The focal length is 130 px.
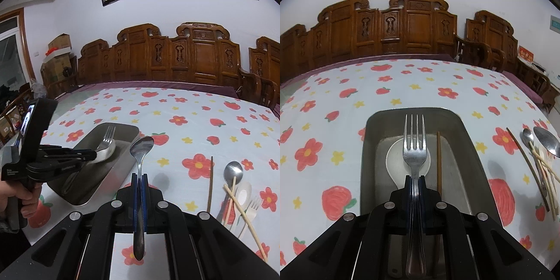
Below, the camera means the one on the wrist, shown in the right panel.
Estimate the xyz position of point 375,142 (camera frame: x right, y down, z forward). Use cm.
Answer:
(-6.4, 0.3, 18.3)

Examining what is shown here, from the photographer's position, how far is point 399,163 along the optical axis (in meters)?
0.160

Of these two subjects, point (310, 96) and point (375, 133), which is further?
point (310, 96)

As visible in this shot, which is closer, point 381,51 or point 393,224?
point 393,224

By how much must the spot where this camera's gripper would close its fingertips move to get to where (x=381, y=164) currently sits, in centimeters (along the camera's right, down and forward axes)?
(-4.8, -0.8, 4.6)

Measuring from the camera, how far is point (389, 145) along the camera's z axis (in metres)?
0.196

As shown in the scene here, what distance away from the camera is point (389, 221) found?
0.218 ft

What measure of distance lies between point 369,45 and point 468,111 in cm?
110.7

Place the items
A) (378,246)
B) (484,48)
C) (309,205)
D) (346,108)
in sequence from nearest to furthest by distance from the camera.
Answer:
1. (378,246)
2. (309,205)
3. (346,108)
4. (484,48)

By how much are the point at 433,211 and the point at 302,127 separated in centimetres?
31.4

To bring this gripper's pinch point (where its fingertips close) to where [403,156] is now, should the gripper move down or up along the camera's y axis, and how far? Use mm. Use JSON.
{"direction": "up", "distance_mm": 23}

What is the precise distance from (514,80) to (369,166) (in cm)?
129.3

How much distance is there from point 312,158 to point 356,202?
117 millimetres

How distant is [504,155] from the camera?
208 mm

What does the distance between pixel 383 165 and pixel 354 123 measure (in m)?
0.110

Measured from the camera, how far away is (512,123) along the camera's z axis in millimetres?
276

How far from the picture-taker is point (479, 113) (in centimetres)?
28.0

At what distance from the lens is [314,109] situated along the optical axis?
252 mm

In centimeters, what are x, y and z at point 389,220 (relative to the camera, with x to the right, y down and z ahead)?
(-1.8, 4.8, 6.7)

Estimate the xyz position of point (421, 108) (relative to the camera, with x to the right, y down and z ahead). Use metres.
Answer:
(0.002, -0.042, 0.178)

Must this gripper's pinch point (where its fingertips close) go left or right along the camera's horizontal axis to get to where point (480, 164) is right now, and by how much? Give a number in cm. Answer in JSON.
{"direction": "right", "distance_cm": 6.9}

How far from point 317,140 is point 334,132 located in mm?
40

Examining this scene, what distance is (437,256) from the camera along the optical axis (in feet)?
0.342

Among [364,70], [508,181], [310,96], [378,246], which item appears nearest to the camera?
[378,246]

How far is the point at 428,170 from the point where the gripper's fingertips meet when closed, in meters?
0.050

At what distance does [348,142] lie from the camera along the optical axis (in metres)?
0.197

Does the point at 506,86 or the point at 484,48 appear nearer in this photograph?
the point at 506,86
